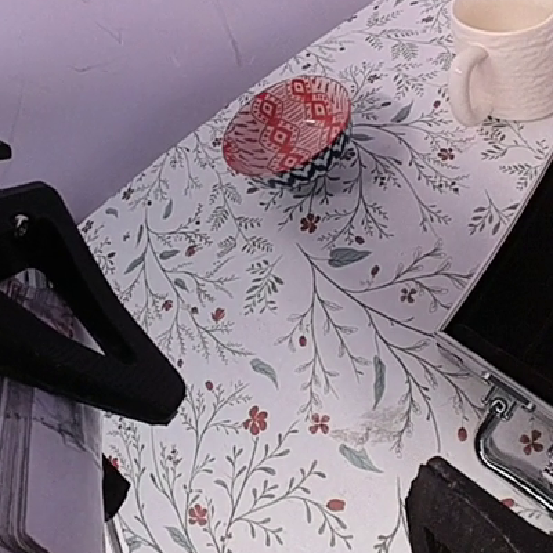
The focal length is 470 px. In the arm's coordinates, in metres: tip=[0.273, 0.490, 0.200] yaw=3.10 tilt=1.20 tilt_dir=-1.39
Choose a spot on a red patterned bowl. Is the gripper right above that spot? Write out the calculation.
Red patterned bowl: pixel (288, 134)
Where the gripper would land: (390, 534)
Error right in the image ≈ -0.015 m
Error up in the image ≈ 0.343 m
Image right, in the arm's axes = (cos(yaw), sin(yaw)) = (cos(3.10), sin(3.10)) = (-0.999, 0.042)
Image up, in the arm's axes = (-sin(yaw), cos(yaw)) = (-0.042, -0.999)
Move = error right * image right + error up * image up = -0.015 * (-0.999, 0.042) + 0.343 * (-0.042, -0.999) = (0.001, -0.343) m
Goal = tip + move = (0.273, 0.490) + (0.001, -0.343) = (0.274, 0.147) m
Distance to move = sqrt(0.001^2 + (-0.343)^2) = 0.343 m
Lined up (within 0.02 m)? 0.343 >= 0.02, so no
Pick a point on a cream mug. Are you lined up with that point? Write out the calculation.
Cream mug: pixel (512, 68)
Where the gripper would land: (390, 534)
Error right in the image ≈ 0.177 m
Error up in the image ≈ 0.260 m
Image right, in the arm's axes = (cos(yaw), sin(yaw)) = (cos(3.10), sin(3.10)) = (-0.999, 0.042)
Image up, in the arm's axes = (-sin(yaw), cos(yaw)) = (-0.042, -0.999)
Move = error right * image right + error up * image up = 0.177 * (-0.999, 0.042) + 0.260 * (-0.042, -0.999) = (-0.188, -0.252) m
Goal = tip + move = (0.273, 0.490) + (-0.188, -0.252) = (0.085, 0.238) m
Distance to move = sqrt((-0.188)^2 + (-0.252)^2) = 0.314 m
Lined up (within 0.02 m)? 0.314 >= 0.02, so no
